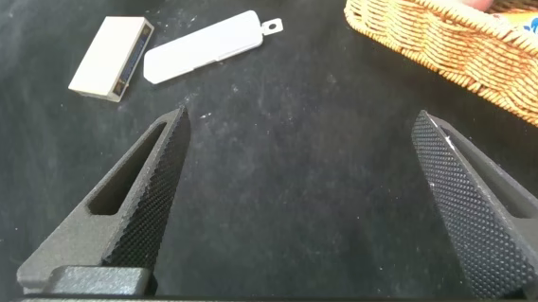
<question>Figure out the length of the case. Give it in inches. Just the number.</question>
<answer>6</answer>
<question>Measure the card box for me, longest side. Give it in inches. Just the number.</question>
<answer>4</answer>
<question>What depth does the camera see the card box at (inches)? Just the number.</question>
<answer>13</answer>
